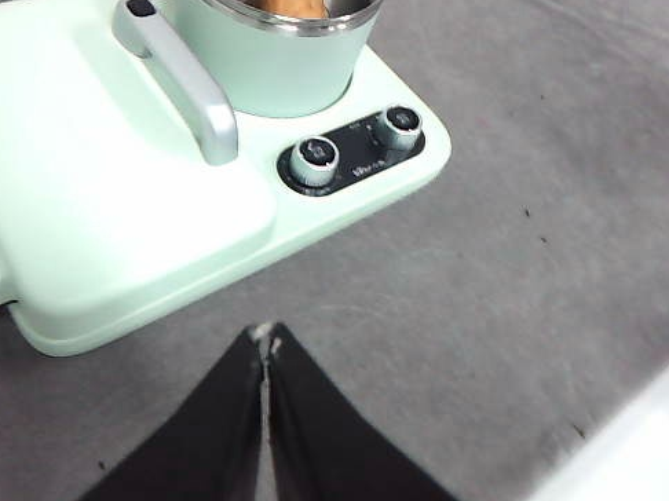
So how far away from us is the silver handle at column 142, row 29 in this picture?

41.1 centimetres

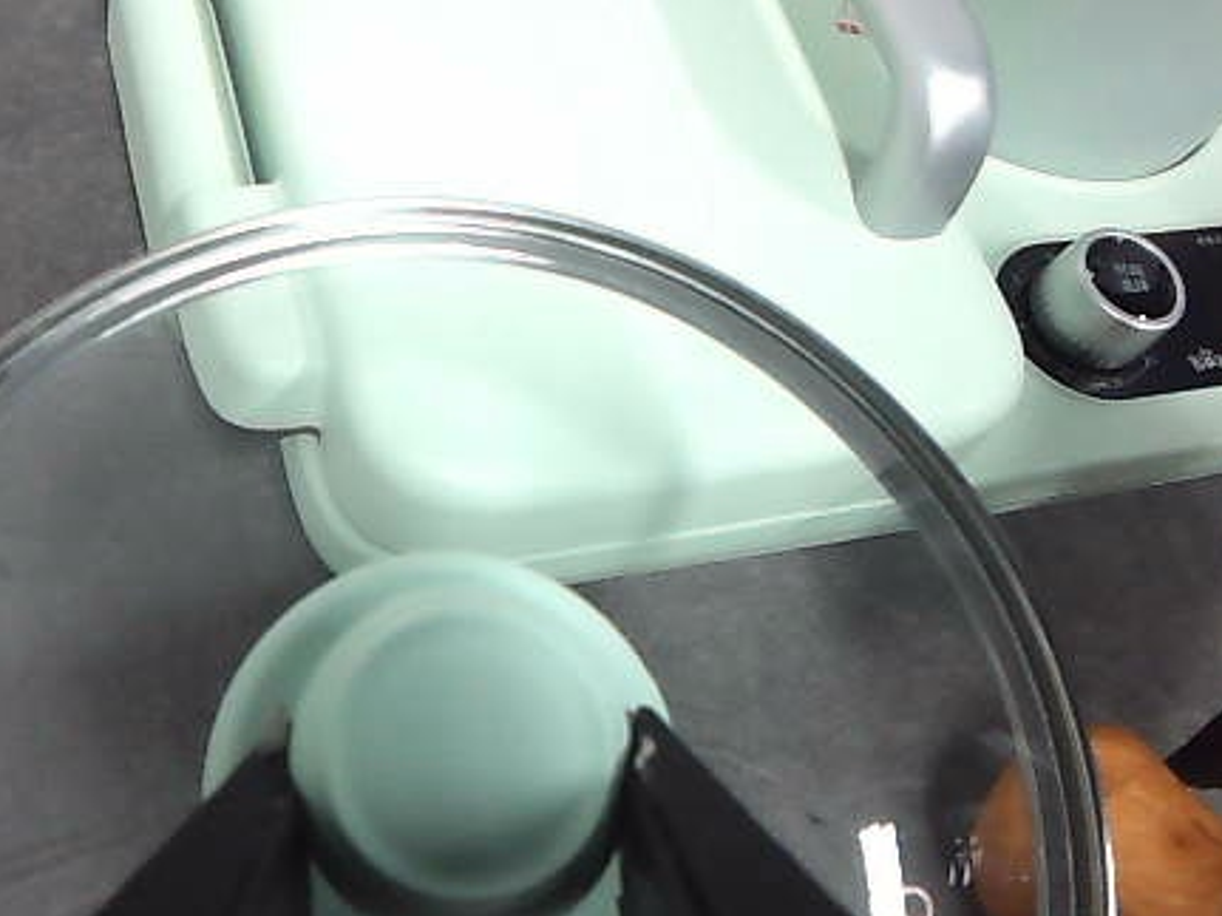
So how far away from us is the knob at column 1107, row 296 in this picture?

33.4 centimetres

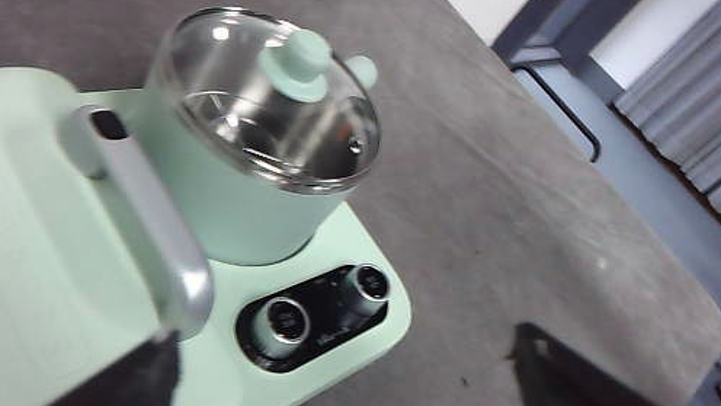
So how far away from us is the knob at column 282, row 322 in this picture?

40.1 centimetres

